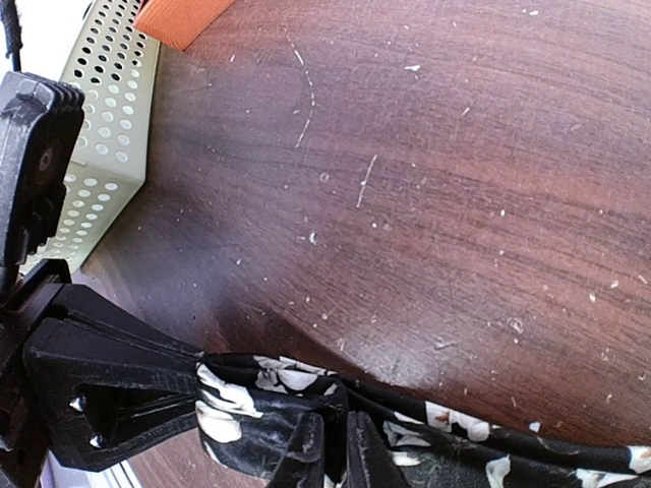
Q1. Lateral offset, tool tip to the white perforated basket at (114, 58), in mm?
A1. 174 mm left

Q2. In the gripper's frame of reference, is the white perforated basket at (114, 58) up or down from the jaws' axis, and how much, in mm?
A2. 138 mm up

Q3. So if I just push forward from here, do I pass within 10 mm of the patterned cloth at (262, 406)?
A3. no

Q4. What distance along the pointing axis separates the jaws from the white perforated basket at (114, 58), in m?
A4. 0.189 m

